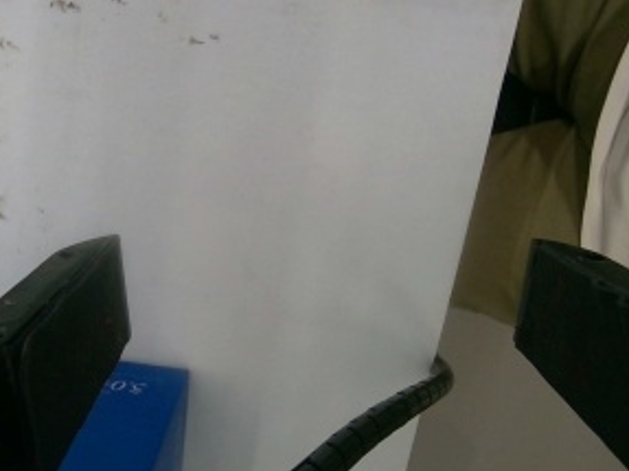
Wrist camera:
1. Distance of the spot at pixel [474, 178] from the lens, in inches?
about 10.5 in
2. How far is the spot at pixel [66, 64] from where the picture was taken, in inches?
about 9.3 in
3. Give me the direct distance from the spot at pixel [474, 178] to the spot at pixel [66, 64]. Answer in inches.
about 8.9 in
